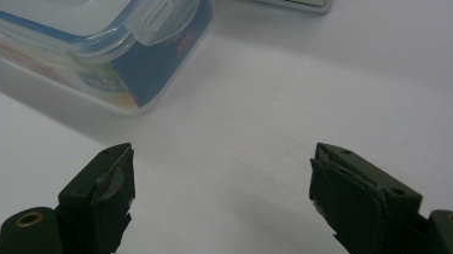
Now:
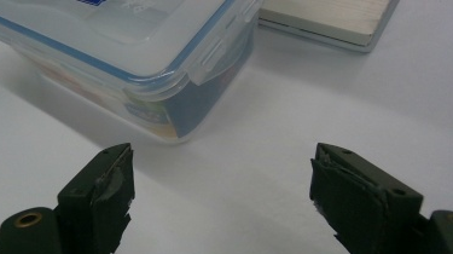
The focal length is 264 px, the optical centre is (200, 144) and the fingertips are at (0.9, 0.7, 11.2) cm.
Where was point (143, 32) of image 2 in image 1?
out of view
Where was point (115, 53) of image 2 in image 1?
[57, 17]
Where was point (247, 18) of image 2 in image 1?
out of view
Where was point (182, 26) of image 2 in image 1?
out of view
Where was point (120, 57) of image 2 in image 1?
[62, 20]
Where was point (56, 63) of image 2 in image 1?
[2, 34]
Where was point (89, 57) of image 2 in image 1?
[32, 22]
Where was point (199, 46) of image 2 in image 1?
[142, 4]
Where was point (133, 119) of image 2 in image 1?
[91, 91]
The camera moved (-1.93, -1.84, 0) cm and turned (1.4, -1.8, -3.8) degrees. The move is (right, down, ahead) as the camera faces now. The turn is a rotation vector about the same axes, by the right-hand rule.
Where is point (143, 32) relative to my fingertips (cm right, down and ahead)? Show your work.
Same point in image 1: out of view, so can't triangulate
Estimated depth ≈ 13.8 cm
Right of the camera = (x - centre x) × depth / focal length = (143 - 200) × 13.8 / 264 = -3.0 cm
Down from the camera = (y - centre y) × depth / focal length = (32 - 144) × 13.8 / 264 = -5.9 cm
From the fingertips = (right, down, depth) - fingertips = (-3.0, -5.9, 13.8) - (0.9, 0.7, 11.2) = (-3.9, -6.6, 2.6) cm
If I closed now, would that point be between the fingertips? no
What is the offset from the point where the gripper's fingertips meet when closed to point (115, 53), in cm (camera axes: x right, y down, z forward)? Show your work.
Same point in image 1: (57, 17)
Lens distortion: small
Without the rotation = (57, 17) rotated by (-1.4, 1.8, 3.8) degrees = (77, 18)
Disparity in x = 77 - 115 = -38 px
Pixels from centre = 77 - 200 = -123 px
Depth = (focal length × move right - pixels from centre × move ahead) / disparity = (264 × (-1.93) - (-123) × 0) / (-38) = (-509.52 - 0) / (-38) = -509.52 / (-38) = 13.4 cm
Right of the camera = (x - centre x) × depth / focal length = (115 - 200) × 13.4 / 264 = -4.3 cm
Down from the camera = (y - centre y) × depth / focal length = (53 - 144) × 13.4 / 264 = -4.6 cm
From the fingertips = (right, down, depth) - fingertips = (-4.3, -4.6, 13.4) - (0.9, 0.7, 11.2) = (-5.2, -5.3, 2.2) cm
If I closed now, would that point be between the fingertips? no
